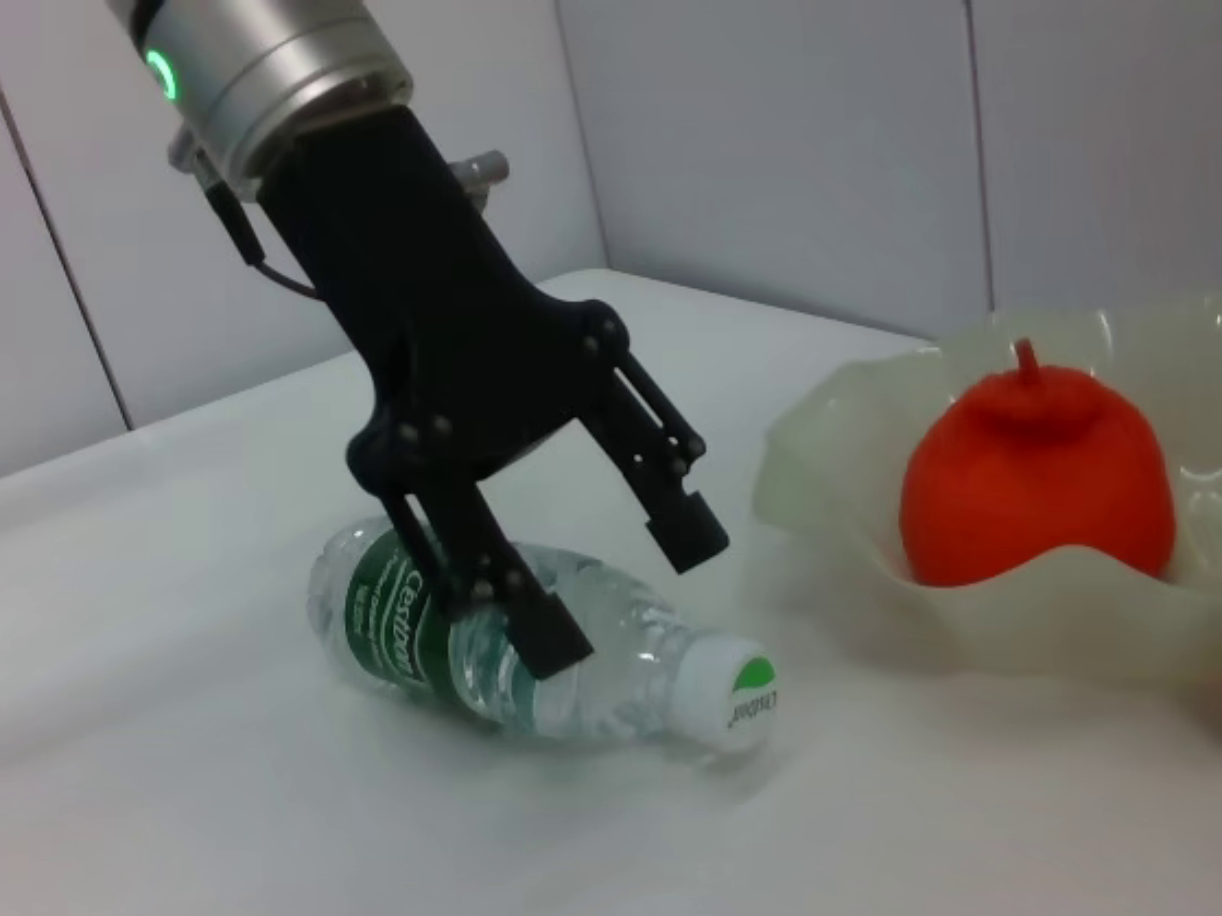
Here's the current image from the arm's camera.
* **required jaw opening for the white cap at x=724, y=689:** 30 mm
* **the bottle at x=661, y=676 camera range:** 385 mm
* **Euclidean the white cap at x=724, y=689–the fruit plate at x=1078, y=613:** 99 mm
